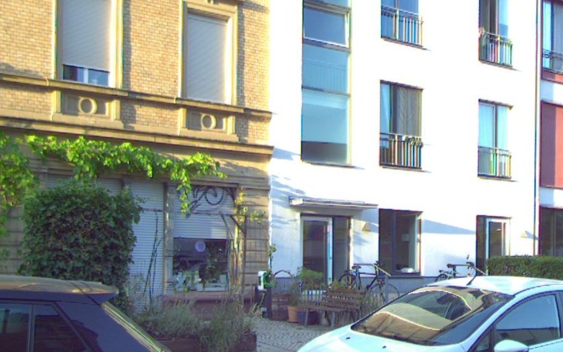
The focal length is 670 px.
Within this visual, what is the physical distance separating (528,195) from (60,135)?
15.0 m

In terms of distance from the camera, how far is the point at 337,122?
64.4 ft

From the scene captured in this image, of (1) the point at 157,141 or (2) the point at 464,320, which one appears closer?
(2) the point at 464,320

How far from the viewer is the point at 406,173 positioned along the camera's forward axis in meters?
19.6

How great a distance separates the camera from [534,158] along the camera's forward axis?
22542mm

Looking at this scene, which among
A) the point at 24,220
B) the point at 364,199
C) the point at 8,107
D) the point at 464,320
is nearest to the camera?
the point at 464,320

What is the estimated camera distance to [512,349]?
16.5 ft

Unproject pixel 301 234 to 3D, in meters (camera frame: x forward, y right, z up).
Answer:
(20.88, 0.62, -1.77)

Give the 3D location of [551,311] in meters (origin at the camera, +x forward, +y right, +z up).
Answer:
(5.77, 2.41, -1.15)

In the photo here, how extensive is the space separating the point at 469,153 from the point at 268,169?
23.6 feet

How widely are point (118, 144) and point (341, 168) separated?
6.14m

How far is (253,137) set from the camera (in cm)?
1723

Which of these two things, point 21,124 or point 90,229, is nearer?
point 90,229

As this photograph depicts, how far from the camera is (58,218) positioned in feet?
25.9

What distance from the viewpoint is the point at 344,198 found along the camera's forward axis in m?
17.7

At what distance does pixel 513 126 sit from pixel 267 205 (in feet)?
31.5

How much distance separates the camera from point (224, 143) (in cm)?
1665

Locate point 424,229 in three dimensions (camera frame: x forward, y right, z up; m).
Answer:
(19.77, 4.31, -1.54)

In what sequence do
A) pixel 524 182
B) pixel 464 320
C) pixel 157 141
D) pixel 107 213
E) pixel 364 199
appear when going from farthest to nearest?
pixel 524 182, pixel 364 199, pixel 157 141, pixel 107 213, pixel 464 320

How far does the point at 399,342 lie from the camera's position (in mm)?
5151

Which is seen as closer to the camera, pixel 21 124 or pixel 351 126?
pixel 21 124

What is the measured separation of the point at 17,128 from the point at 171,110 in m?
3.49

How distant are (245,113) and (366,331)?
1212 cm
